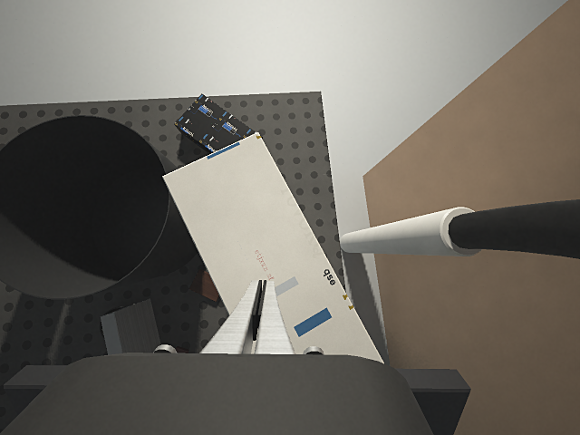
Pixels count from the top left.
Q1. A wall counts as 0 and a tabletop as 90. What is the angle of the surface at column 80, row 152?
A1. 1 deg.

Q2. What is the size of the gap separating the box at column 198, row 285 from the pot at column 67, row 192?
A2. 2.2 centimeters.

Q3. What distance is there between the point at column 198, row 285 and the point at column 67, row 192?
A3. 23.3 centimeters.

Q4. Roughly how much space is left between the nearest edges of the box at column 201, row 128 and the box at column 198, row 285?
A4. 17.8 centimeters.

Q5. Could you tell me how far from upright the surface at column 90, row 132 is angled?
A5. 1 deg.

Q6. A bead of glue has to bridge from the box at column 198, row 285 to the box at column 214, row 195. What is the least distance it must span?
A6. 5.4 centimeters.

